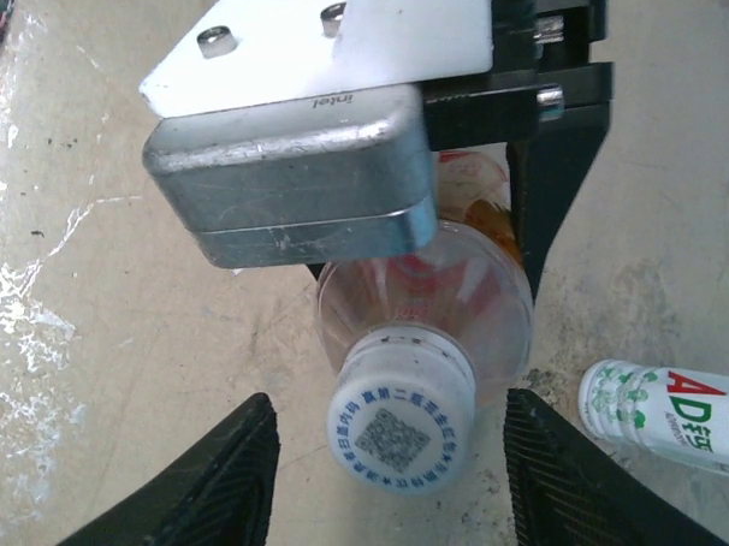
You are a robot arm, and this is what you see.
If the white QR-printed cap at (399, 420) and the bottle at (701, 420) traded places, would the white QR-printed cap at (399, 420) end up to the right or left of the bottle at (701, 420)?

right

Starting at the white QR-printed cap at (399, 420) in the picture, which direction, left or right, leads horizontally to the bottle at (701, 420)?

right

To stretch a string straight from the camera to one object, which needs the longer string, the white QR-printed cap at (399, 420) or the bottle at (701, 420)?

the bottle

